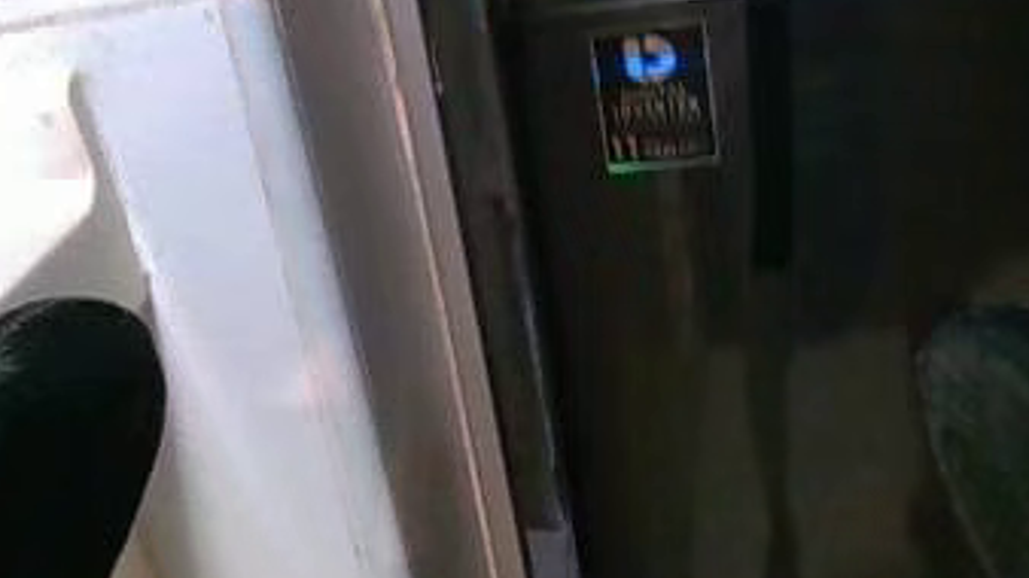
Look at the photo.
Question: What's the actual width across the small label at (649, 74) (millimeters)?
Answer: 43 millimeters

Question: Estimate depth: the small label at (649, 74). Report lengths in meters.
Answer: 0.463 meters

